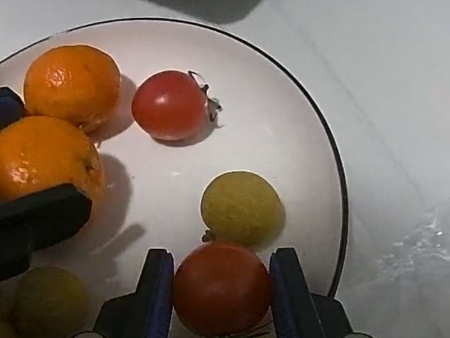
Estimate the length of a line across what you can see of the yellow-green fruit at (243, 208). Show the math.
Actual size ≈ 2.8 cm
Opposite edges: (201, 198), (285, 219)
Apparent size = √((285 − 201)² + (219 − 198)²) = 87 px
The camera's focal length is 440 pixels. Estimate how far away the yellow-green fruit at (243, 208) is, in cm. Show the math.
Depth = focal length × actual size / apparent size = 440 × 2.8 / 87 = 14.2 cm
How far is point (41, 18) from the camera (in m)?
0.256
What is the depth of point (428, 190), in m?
0.159
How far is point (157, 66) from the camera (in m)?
0.185
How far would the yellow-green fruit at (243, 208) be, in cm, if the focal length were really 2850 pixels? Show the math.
Depth = focal length × actual size / apparent size = 2850 × 2.8 / 87 = 91.7 cm
